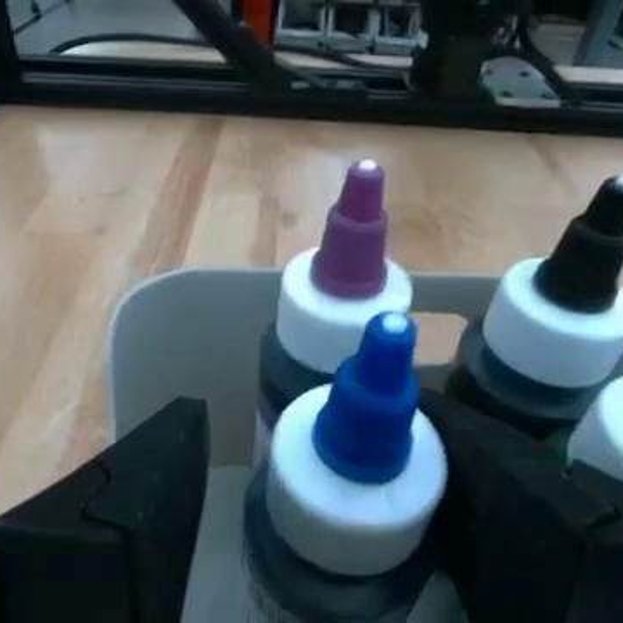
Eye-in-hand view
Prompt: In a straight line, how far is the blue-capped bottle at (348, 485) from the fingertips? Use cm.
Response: 3.0 centimeters

